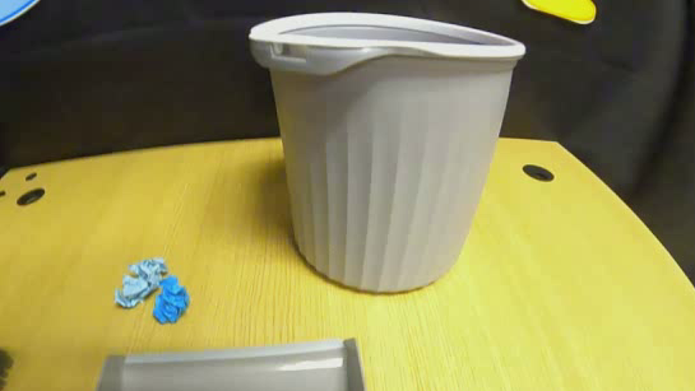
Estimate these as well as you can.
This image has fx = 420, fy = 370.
Figure out whether the spot at pixel column 35, row 91 or the blue trash at column 172, row 303 is nearer the camera.

I'd say the blue trash at column 172, row 303.

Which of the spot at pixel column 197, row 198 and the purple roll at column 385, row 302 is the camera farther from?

I can't see the purple roll here.

At which pixel can you see the ribbed bin, and how far away, in centimetres?

column 390, row 152, 28 centimetres

